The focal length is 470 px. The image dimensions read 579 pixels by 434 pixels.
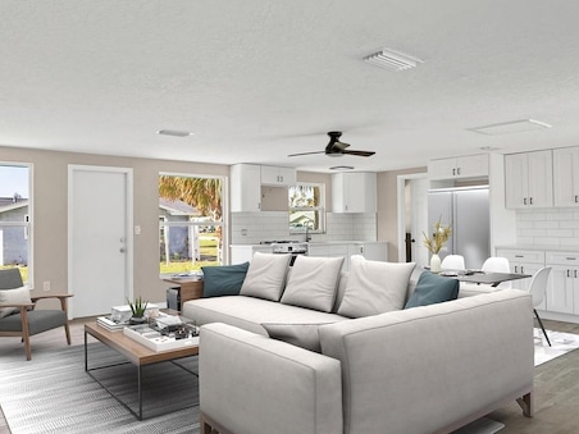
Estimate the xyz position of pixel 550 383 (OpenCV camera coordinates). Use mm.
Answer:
(2043, 1311, 3828)

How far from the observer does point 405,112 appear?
4411 mm

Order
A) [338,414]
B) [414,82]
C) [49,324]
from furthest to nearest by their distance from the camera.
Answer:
[49,324]
[414,82]
[338,414]

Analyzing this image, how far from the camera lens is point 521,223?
24.3 feet

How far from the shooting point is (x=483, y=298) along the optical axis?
9.53ft

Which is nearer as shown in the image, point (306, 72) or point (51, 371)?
point (306, 72)

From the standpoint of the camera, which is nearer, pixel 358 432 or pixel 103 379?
pixel 358 432

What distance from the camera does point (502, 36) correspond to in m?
2.71

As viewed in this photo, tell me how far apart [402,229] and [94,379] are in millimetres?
6630

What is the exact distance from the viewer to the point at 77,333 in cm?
550

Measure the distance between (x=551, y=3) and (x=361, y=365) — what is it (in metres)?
1.90

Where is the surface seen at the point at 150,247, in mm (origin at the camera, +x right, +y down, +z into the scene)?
(-2088, 462, 6986)

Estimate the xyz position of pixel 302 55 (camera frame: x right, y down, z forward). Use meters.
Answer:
(0.08, -0.98, 2.91)

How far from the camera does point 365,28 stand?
2543mm

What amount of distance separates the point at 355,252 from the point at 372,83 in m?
5.78

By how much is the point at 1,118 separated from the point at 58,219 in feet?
7.11

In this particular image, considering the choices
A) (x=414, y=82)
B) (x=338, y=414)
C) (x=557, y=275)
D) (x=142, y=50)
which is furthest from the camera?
(x=557, y=275)

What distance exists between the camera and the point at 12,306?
427 cm

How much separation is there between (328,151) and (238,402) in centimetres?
337

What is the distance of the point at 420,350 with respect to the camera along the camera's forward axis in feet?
7.79

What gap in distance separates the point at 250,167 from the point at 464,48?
17.0 ft

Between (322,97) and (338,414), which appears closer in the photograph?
(338,414)

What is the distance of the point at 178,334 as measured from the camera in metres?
3.42
